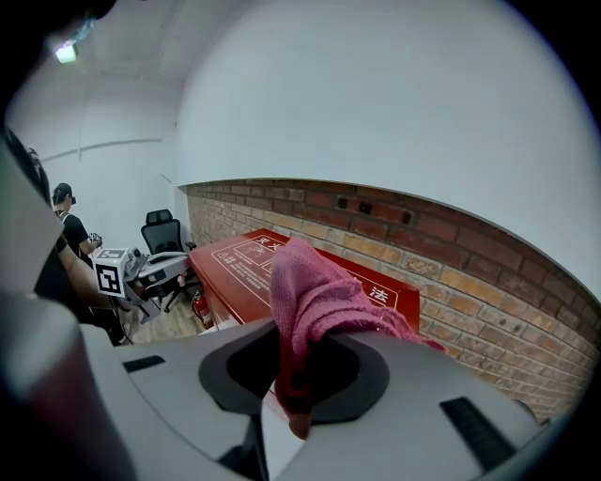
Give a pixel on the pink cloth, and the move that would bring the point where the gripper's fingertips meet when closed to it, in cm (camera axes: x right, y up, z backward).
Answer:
[315,300], offset (1.9, 1.6, 1.4)

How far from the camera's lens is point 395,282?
191 millimetres

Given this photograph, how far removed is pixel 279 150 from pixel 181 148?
1.695m

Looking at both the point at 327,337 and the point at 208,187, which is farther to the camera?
the point at 208,187

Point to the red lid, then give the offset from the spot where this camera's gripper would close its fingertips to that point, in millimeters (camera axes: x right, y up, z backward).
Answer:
(254, 269), offset (-57, 19, -96)

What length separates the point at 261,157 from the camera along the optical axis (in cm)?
43.0

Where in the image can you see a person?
(66,231)

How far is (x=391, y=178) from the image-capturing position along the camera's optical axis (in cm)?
23.3

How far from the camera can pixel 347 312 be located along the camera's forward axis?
3.26 inches

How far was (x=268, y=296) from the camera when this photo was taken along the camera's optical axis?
0.157 meters

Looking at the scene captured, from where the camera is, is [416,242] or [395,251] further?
[395,251]

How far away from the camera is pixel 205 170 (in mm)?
767

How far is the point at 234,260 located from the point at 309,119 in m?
0.382

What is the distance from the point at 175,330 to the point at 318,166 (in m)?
1.999

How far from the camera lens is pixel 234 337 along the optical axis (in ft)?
0.221

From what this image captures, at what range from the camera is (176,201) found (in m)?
1.685

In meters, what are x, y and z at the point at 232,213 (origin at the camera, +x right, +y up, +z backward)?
(-0.447, 0.220, -0.914)

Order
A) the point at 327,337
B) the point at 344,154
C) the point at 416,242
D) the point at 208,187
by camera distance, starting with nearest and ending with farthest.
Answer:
the point at 327,337 → the point at 344,154 → the point at 416,242 → the point at 208,187

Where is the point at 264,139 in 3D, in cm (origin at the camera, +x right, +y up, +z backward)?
(-11.0, 35.4, -40.3)

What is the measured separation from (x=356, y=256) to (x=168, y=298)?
7.597 feet
